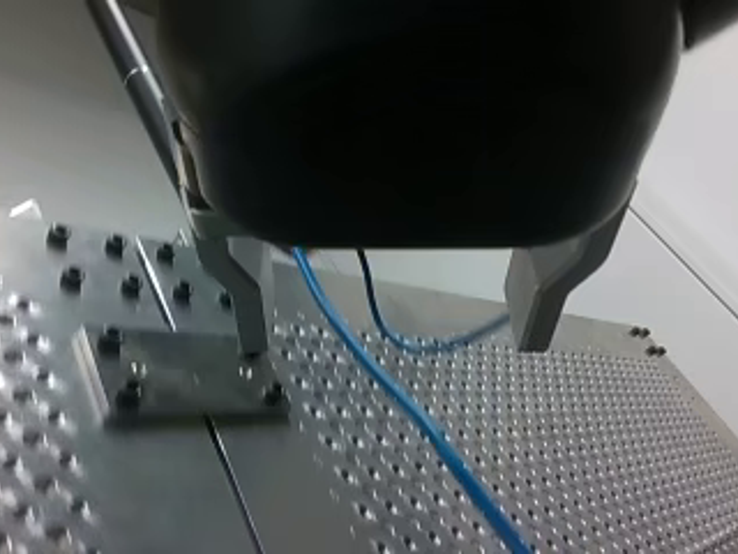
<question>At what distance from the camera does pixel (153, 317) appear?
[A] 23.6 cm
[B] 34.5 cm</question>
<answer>B</answer>
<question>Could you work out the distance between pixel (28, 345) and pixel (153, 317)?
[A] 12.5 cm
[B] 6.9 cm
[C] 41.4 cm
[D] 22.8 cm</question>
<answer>B</answer>
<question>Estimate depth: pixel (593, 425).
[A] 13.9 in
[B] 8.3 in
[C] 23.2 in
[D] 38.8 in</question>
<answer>C</answer>
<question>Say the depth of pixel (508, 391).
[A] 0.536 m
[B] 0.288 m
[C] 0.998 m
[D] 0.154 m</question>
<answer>A</answer>
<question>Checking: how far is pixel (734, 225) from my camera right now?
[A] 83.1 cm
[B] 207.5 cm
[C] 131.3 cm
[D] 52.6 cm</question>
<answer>C</answer>
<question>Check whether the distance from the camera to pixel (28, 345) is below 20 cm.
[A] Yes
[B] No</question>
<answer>B</answer>
